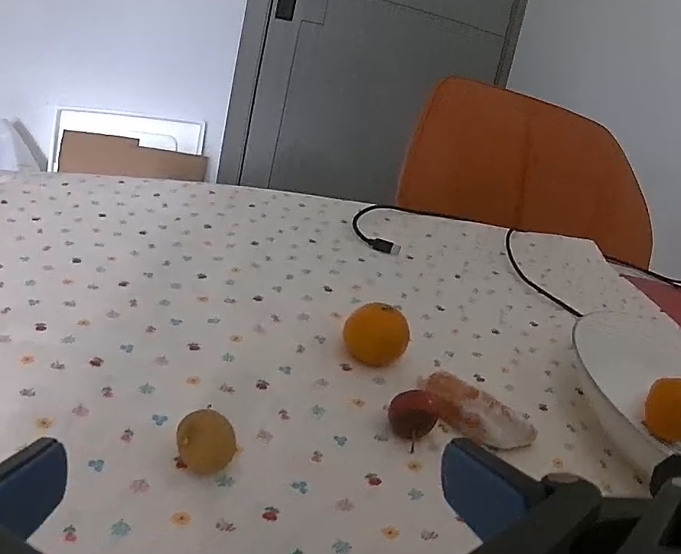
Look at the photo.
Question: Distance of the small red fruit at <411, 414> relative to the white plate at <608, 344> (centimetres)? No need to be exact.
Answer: About 21 cm

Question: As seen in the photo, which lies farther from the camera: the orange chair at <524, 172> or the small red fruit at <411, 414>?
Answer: The orange chair

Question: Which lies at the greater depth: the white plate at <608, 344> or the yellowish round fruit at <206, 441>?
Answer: The white plate

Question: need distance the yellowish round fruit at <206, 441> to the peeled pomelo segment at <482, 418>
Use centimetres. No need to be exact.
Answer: About 15 cm

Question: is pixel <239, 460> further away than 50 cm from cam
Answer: No

